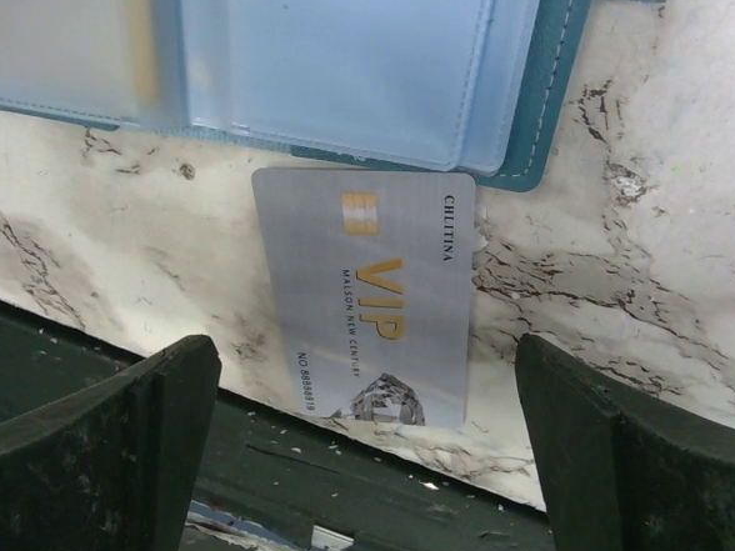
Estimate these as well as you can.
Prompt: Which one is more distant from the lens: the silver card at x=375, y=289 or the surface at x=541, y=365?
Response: the silver card at x=375, y=289

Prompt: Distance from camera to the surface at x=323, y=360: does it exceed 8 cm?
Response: yes

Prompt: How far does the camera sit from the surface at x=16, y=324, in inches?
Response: 7.1 in

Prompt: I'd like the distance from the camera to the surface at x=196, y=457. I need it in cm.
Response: 13.4 cm

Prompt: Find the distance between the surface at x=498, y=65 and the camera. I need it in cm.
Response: 10.8 cm

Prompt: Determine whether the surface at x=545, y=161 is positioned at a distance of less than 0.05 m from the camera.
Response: no

